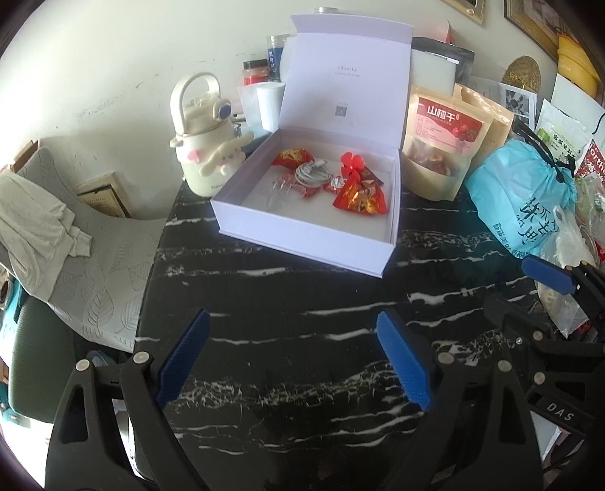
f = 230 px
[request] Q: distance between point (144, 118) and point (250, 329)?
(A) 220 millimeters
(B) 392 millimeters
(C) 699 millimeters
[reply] C
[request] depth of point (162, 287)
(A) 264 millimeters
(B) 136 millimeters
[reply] A
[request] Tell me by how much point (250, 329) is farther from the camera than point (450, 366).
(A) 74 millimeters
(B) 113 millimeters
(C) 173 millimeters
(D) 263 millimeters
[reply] C
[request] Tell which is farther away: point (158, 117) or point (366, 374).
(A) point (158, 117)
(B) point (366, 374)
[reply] A
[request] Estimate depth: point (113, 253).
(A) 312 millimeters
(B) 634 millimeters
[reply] B
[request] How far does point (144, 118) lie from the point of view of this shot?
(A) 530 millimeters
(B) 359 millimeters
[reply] A
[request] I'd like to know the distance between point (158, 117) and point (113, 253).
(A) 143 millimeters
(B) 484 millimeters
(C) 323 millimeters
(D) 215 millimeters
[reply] B
